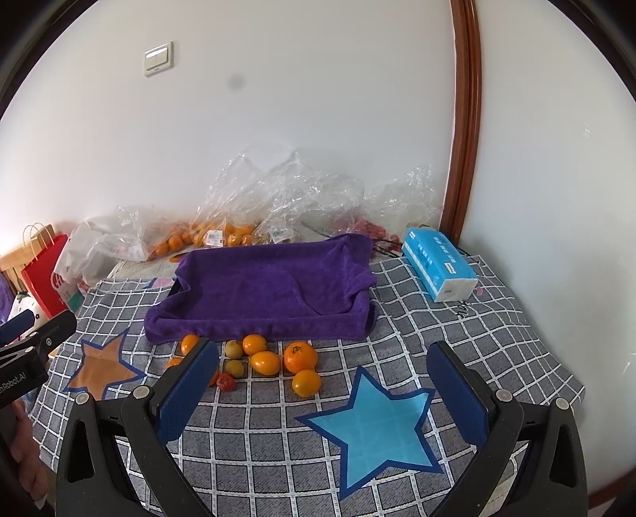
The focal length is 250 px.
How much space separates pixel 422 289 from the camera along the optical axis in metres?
0.412

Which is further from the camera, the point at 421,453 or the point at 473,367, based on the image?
the point at 473,367

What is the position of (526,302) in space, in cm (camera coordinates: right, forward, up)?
(45.7, 40.2, -6.9)

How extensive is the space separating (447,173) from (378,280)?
425 mm

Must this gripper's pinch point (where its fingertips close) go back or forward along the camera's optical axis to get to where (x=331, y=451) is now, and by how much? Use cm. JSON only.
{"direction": "forward", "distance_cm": 8.2}

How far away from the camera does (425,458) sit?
0.638ft

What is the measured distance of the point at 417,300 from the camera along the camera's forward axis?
1.279ft

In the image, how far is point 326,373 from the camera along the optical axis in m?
0.300

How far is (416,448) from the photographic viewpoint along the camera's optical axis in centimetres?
20.7

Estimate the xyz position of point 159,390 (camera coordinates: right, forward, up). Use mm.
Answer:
(-57, 65, -42)

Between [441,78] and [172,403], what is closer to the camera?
[172,403]

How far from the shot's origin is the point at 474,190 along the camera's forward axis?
55.8 cm

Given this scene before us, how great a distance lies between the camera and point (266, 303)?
0.401 metres

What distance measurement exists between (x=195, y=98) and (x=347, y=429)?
0.717m

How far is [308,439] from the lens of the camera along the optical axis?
0.221 m

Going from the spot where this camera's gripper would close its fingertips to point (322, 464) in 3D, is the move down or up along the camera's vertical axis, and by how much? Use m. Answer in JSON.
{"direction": "down", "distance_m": 0.168}

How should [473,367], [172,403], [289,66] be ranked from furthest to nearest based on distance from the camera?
[289,66] > [473,367] > [172,403]

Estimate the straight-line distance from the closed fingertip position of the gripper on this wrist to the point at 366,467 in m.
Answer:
0.190

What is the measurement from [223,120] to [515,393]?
778 mm

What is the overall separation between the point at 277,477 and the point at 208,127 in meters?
0.683

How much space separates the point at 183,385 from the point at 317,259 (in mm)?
428

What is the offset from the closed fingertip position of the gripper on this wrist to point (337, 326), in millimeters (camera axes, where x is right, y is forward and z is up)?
(21, 208, -40)

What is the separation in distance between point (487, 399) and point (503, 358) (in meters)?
0.324

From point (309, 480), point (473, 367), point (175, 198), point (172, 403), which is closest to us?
point (172, 403)

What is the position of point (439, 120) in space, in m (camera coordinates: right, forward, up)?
(0.319, 0.516, 0.409)

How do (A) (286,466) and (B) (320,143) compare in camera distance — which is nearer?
(A) (286,466)

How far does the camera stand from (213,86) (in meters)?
0.421
